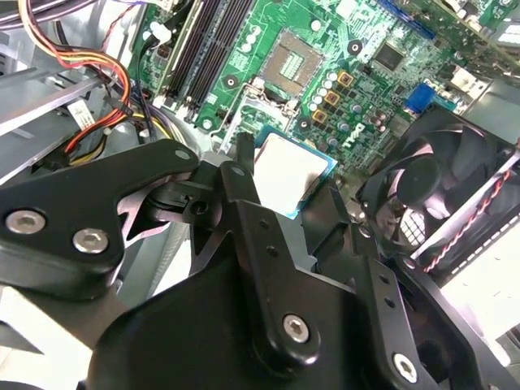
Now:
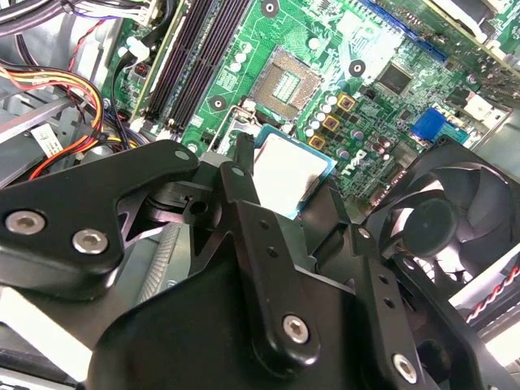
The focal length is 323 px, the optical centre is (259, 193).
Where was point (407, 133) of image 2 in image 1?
[401, 107]
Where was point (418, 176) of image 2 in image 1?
[411, 141]
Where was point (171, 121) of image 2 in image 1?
[188, 98]
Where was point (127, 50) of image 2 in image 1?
[151, 34]
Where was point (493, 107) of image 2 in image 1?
[477, 79]
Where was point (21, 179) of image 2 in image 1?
[58, 150]
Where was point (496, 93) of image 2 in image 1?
[479, 67]
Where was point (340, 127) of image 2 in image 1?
[341, 103]
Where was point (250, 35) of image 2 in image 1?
[259, 19]
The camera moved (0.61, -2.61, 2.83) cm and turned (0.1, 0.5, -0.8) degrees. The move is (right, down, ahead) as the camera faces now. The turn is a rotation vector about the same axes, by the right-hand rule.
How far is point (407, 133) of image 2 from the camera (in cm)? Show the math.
Match in image 1: (401, 107)
Lens distortion: small
Without the rotation = (401, 107) rotated by (-0.1, -0.5, 0.8) degrees = (399, 110)
Disparity in y = 110 - 133 = -23 px
Pixels from centre = 110 - 193 = -83 px
Depth = (focal length * move down - pixels from centre * move ahead) / disparity = (323 * (-2.61) - (-83) * 2.83) / (-23) = (-843.03 - (-234.89)) / (-23) = -608.14 / (-23) = 26.4 cm
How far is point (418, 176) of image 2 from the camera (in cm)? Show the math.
Match in image 1: (411, 141)
Lens distortion: small
Without the rotation = (411, 141) rotated by (-0.1, -0.5, 0.8) degrees = (408, 144)
Disparity in y = 144 - 176 = -32 px
Pixels from centre = 144 - 193 = -49 px
Depth = (focal length * move down - pixels from centre * move ahead) / disparity = (323 * (-2.61) - (-49) * 2.83) / (-32) = (-843.03 - (-138.67)) / (-32) = -704.36 / (-32) = 22.0 cm
